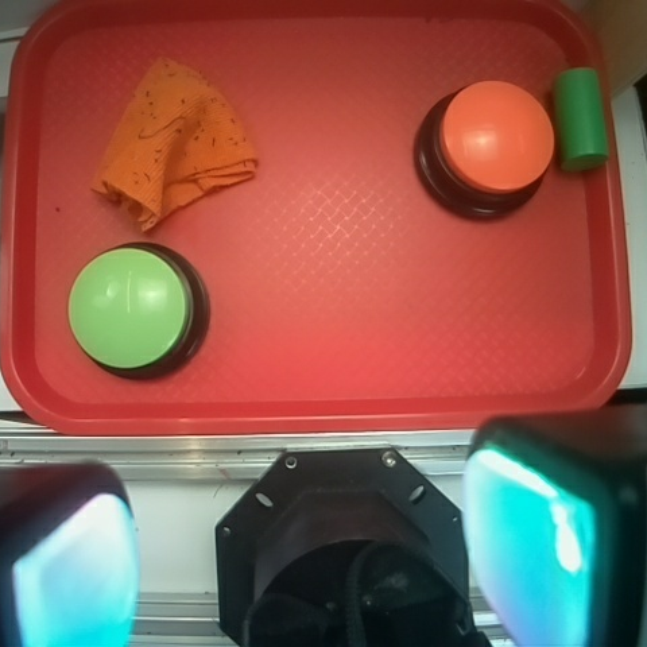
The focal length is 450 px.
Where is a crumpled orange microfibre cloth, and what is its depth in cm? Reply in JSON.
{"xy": [173, 142], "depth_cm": 27.4}
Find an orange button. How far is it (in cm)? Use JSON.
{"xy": [492, 142], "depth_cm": 26.8}
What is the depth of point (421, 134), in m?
0.295
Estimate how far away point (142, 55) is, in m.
0.307
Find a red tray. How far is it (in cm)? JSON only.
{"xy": [339, 364], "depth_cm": 29.7}
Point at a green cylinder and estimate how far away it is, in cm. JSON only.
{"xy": [580, 116], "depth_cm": 28.1}
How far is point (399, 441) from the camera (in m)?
0.290
